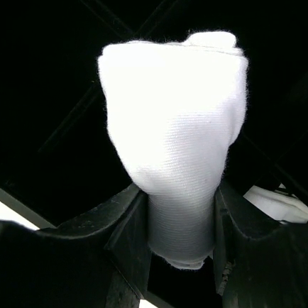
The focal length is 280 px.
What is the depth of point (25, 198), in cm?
11.4
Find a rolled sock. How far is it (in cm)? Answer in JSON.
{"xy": [174, 130], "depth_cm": 9.7}
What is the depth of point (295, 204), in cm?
16.2
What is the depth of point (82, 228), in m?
0.069
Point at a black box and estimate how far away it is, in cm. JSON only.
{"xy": [67, 41], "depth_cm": 16.0}
